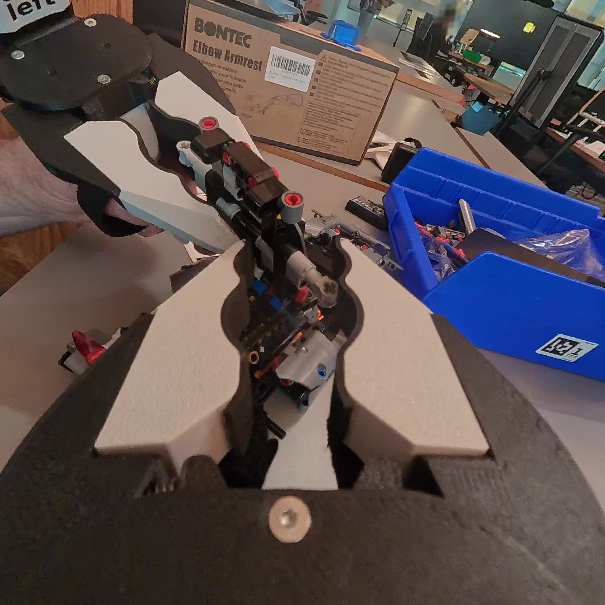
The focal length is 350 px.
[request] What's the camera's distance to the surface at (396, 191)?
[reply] 41.8 cm.
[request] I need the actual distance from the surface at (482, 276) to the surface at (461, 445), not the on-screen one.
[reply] 23.2 cm.
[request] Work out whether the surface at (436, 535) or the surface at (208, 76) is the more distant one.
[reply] The surface at (208, 76).
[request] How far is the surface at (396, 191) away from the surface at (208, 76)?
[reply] 29.2 cm.
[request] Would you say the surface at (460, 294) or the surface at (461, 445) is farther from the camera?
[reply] The surface at (460, 294).
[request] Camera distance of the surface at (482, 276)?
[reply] 26.7 cm.
